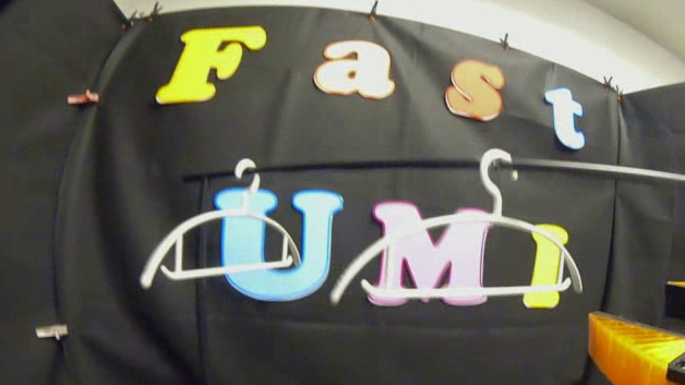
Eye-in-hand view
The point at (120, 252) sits 81.5 cm from the camera.
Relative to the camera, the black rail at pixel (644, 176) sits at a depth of 30.8 cm.
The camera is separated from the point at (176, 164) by 87.7 cm.
